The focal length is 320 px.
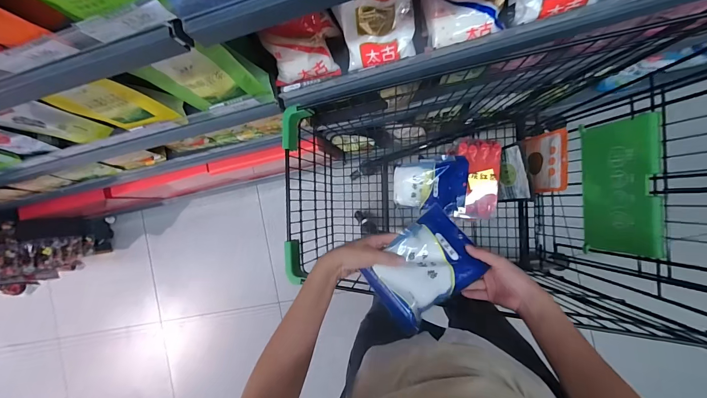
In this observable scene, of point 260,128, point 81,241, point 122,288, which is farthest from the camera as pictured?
point 122,288

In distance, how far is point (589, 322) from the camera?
19.74 inches

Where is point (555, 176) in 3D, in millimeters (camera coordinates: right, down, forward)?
(445, -50, 715)

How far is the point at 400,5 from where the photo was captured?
536mm

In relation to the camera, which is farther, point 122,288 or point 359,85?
point 122,288

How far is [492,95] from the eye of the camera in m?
1.030

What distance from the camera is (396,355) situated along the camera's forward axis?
0.425 metres

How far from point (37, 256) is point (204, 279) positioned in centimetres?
58.7

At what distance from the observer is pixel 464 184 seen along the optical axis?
75.0 centimetres

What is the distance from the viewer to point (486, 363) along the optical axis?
1.251 ft

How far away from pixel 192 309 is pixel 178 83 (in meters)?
1.264

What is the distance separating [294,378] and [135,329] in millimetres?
1507

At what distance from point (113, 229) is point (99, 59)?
1.322m

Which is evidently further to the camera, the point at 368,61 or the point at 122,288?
the point at 122,288

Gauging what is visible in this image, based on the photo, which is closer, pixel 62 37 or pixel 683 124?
pixel 62 37

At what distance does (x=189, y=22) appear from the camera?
372 millimetres

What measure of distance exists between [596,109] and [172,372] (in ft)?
5.948

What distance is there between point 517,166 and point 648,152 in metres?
0.222

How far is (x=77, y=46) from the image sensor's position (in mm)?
377

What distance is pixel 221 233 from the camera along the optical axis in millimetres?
1475

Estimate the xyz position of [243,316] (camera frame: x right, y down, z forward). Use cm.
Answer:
(-45.6, 48.9, 134.9)

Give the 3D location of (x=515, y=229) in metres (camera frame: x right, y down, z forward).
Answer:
(0.438, 0.083, 0.875)

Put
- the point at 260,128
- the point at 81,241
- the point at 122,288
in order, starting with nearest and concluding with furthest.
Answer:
the point at 260,128, the point at 81,241, the point at 122,288
